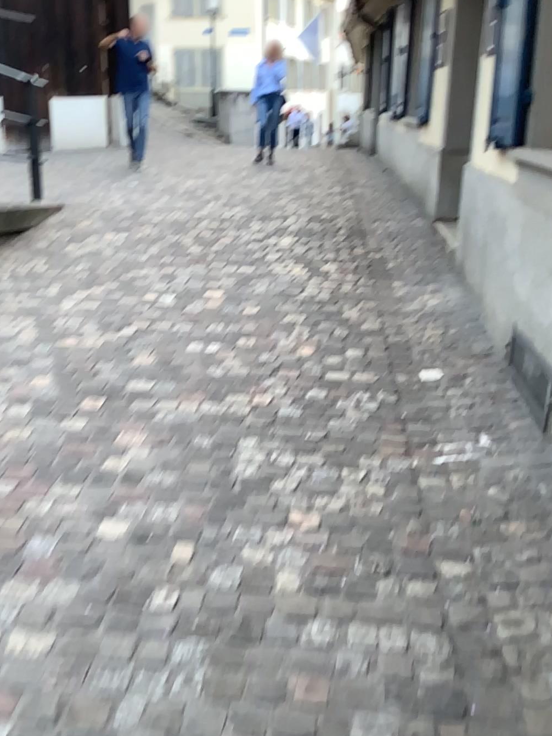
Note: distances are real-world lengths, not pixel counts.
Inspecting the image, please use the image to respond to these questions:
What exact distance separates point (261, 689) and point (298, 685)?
0.08 meters

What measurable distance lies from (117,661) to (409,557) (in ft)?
2.83

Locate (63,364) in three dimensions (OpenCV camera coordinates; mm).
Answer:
(-911, -14, 3741)

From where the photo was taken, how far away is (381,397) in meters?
3.48

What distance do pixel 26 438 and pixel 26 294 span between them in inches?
70.8

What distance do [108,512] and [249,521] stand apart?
424mm

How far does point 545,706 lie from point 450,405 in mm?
1600

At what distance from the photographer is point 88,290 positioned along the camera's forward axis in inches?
189

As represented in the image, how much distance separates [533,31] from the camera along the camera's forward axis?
3.55m

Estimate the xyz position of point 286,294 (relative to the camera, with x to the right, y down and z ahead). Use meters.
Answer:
(0.06, -0.41, 4.81)

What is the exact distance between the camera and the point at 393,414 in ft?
11.0

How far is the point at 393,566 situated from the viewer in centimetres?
240

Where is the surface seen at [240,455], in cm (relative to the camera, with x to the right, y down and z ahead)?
(-12, 30, 300)

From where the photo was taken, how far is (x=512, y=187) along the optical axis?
369cm

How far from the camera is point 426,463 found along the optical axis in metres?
2.96

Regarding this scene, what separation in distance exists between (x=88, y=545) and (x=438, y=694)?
1.05 meters

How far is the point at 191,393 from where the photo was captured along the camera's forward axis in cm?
348

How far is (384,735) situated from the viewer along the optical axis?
6.00 feet
